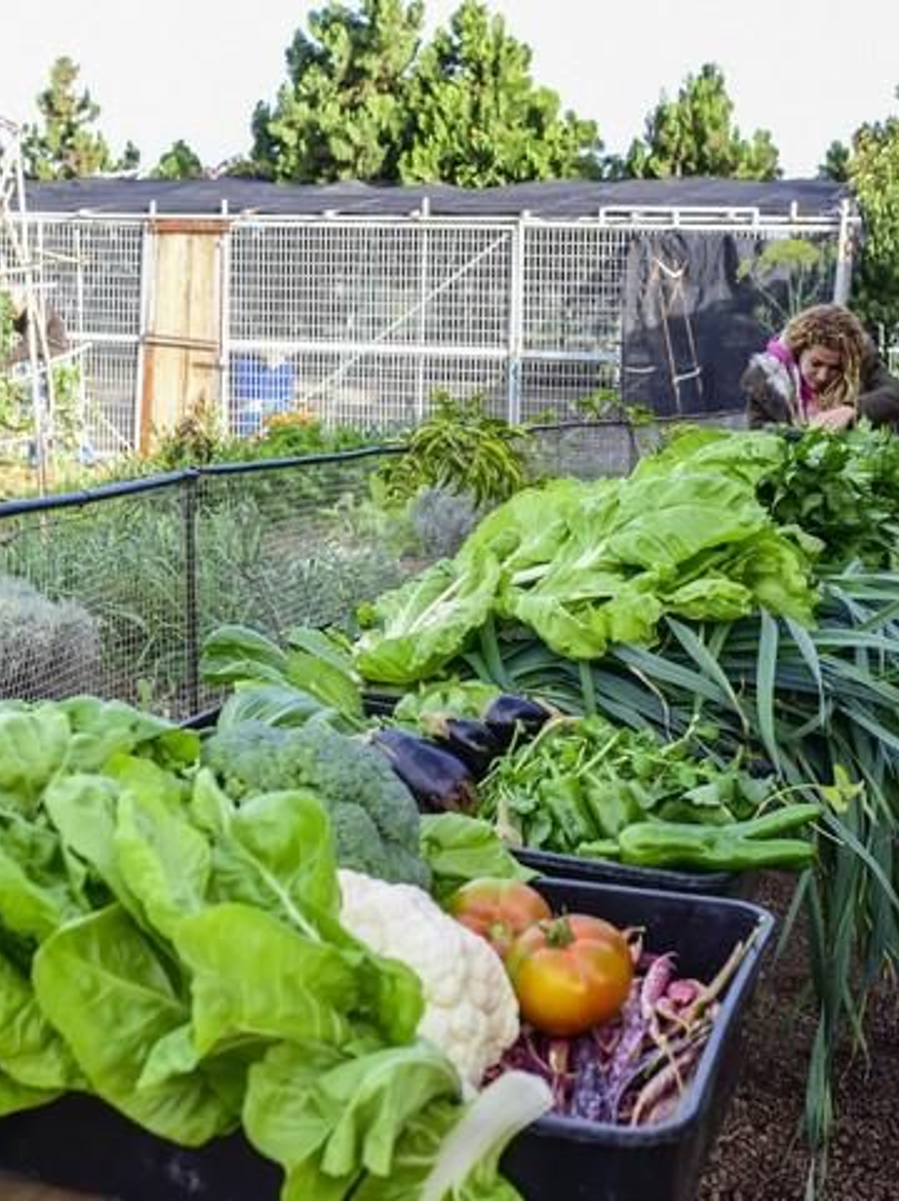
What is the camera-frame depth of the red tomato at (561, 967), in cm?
131.2
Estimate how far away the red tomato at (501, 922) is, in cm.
143.9
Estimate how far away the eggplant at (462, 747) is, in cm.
211.1
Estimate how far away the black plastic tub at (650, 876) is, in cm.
170.9
